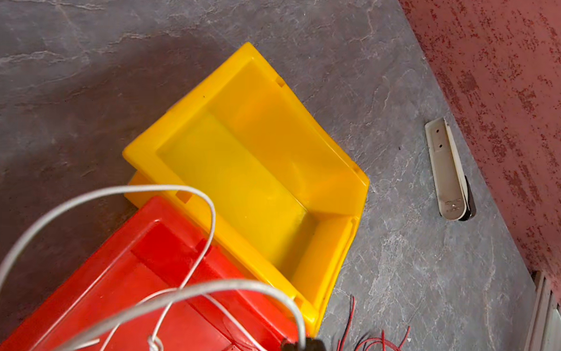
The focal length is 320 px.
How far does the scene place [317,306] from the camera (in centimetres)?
23.8

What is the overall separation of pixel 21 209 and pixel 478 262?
0.56 m

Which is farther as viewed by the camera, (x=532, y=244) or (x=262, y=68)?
(x=532, y=244)

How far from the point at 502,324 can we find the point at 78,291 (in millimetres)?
571

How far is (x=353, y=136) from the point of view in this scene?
1.309 ft

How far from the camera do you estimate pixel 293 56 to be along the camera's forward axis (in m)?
0.38

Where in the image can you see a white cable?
(146, 188)

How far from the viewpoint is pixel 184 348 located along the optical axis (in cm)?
21.9

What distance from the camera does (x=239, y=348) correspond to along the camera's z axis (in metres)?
0.24

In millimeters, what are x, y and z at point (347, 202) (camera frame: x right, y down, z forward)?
(60, 22, 280)

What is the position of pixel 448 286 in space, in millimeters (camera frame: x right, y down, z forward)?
(229, 141, 421)

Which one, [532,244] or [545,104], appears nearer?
[545,104]

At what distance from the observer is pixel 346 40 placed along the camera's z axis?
455 mm

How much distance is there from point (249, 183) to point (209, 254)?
12.2 cm

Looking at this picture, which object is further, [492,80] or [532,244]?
[532,244]

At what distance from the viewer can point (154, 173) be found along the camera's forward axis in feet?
0.55

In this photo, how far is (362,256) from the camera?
0.34 m

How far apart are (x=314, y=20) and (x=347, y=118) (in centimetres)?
13.4
